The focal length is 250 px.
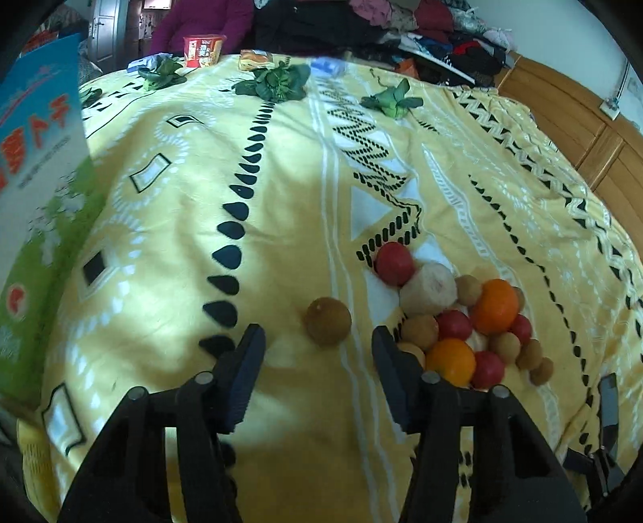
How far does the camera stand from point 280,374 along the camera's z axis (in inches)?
4.27

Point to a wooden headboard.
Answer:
[563, 120]

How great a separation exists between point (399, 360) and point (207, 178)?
0.167 meters

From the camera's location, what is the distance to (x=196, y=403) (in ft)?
0.198

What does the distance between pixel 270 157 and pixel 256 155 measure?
0.012 metres

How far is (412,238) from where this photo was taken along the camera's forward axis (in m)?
0.176

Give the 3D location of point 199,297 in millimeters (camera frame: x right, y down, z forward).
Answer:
(-62, 15, 115)

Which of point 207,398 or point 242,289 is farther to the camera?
point 242,289

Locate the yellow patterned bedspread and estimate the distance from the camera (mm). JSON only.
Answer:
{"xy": [281, 200], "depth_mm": 178}

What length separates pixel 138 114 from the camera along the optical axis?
0.213 metres

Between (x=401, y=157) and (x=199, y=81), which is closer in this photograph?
(x=401, y=157)

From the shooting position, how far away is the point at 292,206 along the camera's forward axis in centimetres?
18.1

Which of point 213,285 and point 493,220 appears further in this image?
point 493,220

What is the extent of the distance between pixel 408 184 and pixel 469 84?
1.171 metres

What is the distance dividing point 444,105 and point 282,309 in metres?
0.850

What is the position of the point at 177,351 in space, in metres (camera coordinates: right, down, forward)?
(-0.067, 0.039, 0.096)

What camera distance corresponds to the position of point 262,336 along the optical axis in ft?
0.357

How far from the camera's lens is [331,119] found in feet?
1.045

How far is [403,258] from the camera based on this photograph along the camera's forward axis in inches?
6.30
